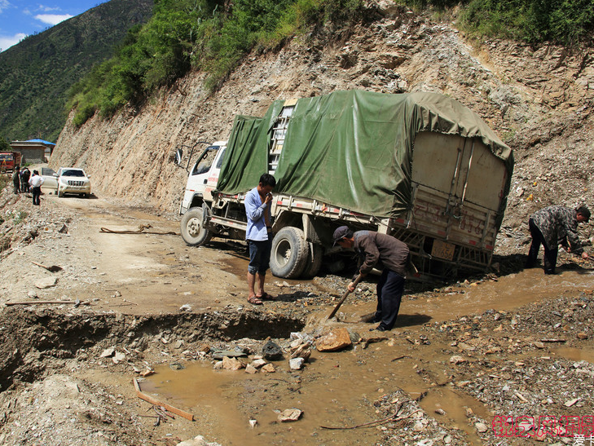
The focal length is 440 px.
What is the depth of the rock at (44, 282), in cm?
566.8
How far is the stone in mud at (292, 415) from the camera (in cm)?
343.4
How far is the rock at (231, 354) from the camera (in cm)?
463.3
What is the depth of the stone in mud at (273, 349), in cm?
459.8
